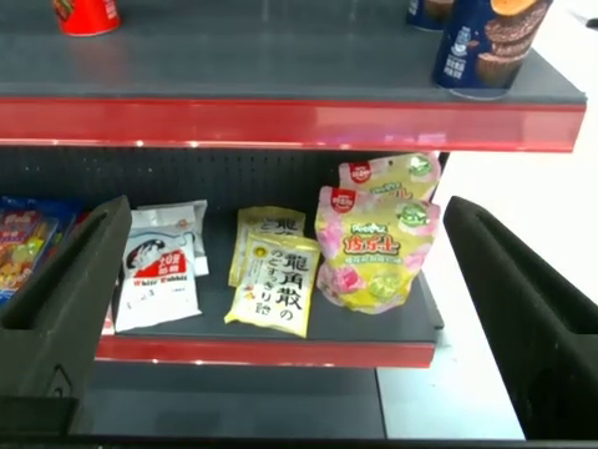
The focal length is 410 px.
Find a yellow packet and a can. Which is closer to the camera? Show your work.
Yellow packet: pixel (270, 304), depth ≈ 66.6 cm
Can: pixel (492, 26), depth ≈ 29.7 cm
Depths: 29.7 < 66.6
Answer: can
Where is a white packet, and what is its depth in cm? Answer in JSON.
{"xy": [160, 292], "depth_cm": 67.9}
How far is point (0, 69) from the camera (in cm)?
37.9
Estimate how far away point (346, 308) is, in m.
0.683
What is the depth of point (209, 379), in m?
1.010
